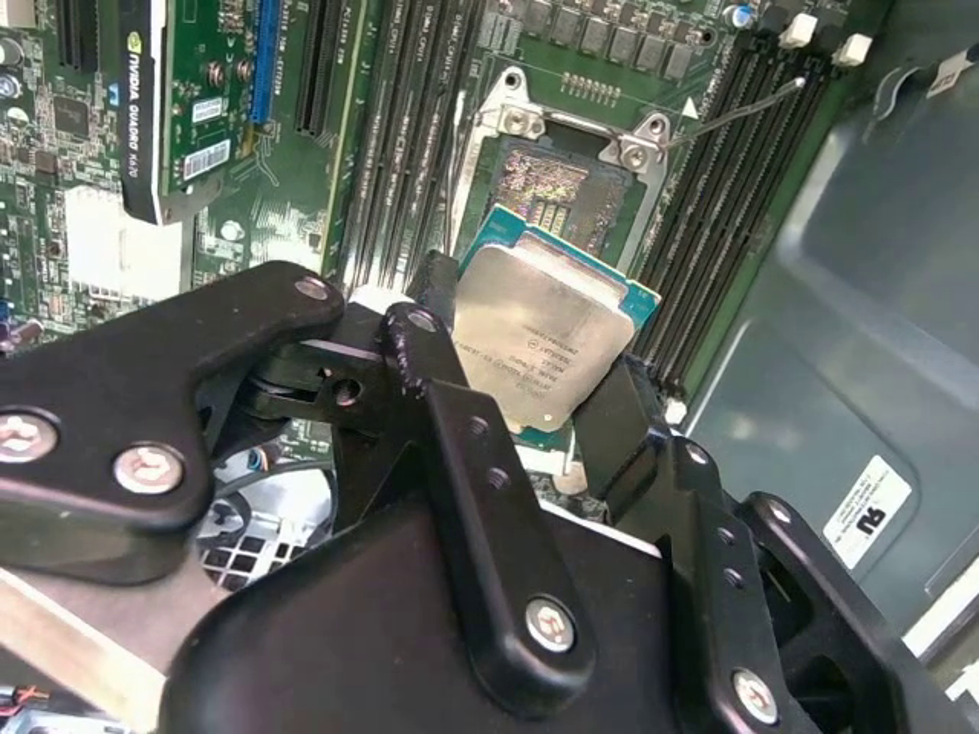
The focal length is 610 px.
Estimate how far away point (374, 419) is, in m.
0.108
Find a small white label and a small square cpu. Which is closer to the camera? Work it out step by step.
Small white label: at (868, 509), depth: about 17.0 cm
Small square cpu: at (536, 328), depth: about 14.5 cm
Depths: 14.5 < 17.0
Closer to the camera: small square cpu
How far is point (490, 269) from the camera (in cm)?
14.3
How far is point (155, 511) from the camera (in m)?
0.059
